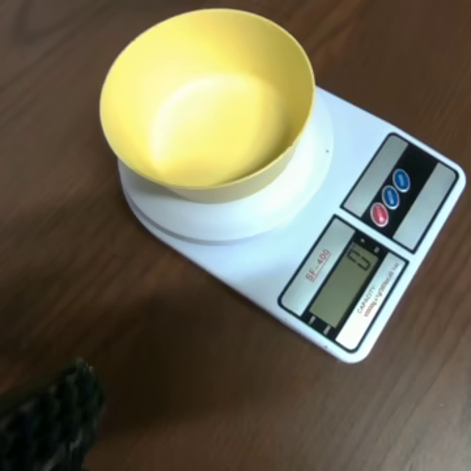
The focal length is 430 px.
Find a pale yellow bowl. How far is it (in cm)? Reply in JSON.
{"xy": [207, 90], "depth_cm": 27.8}
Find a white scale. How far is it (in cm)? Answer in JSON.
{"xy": [314, 246], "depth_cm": 26.3}
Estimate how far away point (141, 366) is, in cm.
26.2
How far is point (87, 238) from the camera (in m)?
0.294
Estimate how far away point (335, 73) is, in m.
0.336
